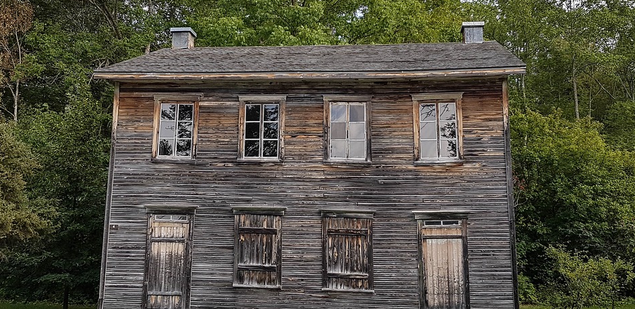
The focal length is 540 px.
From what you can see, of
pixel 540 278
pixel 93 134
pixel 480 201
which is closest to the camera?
pixel 480 201

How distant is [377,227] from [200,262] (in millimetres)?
4510

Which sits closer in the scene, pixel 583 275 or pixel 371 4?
pixel 583 275

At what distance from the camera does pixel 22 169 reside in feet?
48.3

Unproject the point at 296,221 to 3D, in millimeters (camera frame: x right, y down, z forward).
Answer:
(-524, 1674, 13518)

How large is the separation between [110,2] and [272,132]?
20.6m

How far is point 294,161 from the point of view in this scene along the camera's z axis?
13.8 m

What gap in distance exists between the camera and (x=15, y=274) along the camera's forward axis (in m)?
16.8

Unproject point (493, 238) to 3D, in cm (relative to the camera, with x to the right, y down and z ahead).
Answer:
(425, 203, 1276)

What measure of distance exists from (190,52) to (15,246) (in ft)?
25.0

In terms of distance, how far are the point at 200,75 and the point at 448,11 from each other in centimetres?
2146

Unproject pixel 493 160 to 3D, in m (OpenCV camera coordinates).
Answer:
(4.32, 0.15, 13.02)

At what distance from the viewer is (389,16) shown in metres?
24.8

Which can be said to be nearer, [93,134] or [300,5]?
[93,134]

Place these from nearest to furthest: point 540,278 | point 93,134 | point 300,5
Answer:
1. point 93,134
2. point 540,278
3. point 300,5

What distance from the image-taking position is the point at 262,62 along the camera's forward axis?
48.5ft

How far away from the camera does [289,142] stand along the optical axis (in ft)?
45.5

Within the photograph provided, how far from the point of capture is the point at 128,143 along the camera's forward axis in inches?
560

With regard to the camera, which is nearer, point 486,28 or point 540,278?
point 540,278

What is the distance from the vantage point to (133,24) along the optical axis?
1193 inches

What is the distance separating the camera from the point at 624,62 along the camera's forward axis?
2977cm

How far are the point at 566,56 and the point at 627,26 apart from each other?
15.2 ft

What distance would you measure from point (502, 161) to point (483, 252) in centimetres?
226
